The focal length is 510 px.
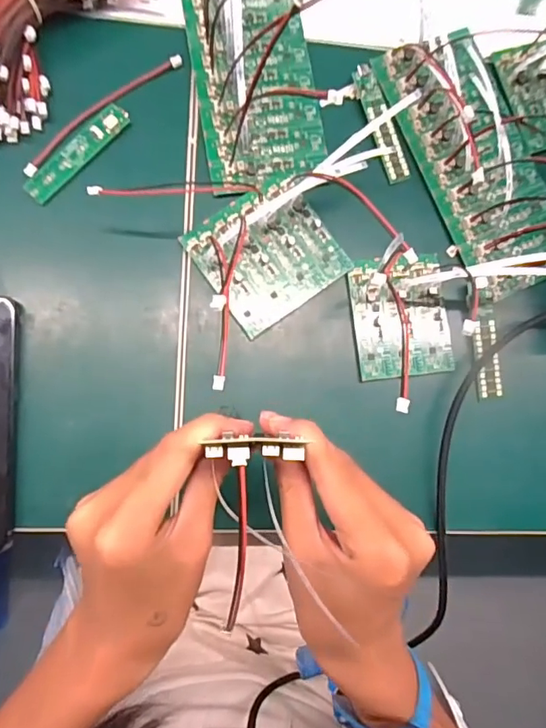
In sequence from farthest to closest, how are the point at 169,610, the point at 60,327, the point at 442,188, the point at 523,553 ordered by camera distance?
1. the point at 523,553
2. the point at 442,188
3. the point at 60,327
4. the point at 169,610

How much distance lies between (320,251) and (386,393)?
0.11m

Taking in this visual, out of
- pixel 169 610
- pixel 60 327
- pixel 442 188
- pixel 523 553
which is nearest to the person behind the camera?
pixel 169 610

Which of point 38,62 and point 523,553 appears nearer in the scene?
point 38,62

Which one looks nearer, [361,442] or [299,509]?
[299,509]

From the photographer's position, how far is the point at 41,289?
33.1 centimetres

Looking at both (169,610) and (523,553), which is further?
(523,553)

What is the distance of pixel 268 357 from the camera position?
0.35m

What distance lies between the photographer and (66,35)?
13.74 inches

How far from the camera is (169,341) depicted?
1.118 ft

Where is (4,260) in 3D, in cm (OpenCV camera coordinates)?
(-17.4, -6.7, 33.1)

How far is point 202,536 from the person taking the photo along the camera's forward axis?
0.23 meters

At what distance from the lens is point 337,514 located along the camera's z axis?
0.719 ft

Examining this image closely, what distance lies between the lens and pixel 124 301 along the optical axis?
338 millimetres

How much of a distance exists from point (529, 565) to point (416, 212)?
41.37 inches

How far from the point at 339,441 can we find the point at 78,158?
26.0cm

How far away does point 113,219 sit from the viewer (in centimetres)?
34.3

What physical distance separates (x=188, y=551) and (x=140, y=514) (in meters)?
0.04

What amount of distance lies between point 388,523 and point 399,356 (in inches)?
6.05

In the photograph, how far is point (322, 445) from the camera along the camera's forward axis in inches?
8.94

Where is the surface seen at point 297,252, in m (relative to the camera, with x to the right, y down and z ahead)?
(0.016, -0.076, 0.348)

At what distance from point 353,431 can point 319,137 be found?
8.18 inches

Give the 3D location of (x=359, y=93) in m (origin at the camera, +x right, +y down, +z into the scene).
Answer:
(0.061, -0.193, 0.364)
